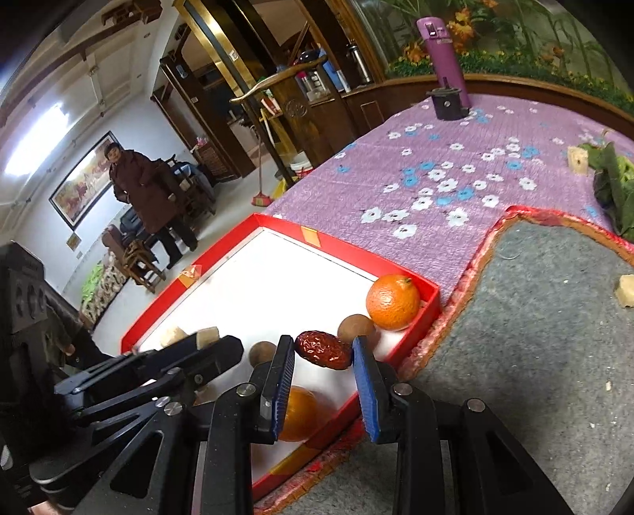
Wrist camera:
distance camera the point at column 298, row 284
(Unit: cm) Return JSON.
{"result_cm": 22.1}
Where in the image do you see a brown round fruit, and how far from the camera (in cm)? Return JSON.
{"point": [356, 327], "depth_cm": 14.5}
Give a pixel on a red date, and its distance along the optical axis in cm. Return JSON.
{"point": [323, 350], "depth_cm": 11.7}
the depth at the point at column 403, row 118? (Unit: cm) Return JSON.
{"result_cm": 40.3}
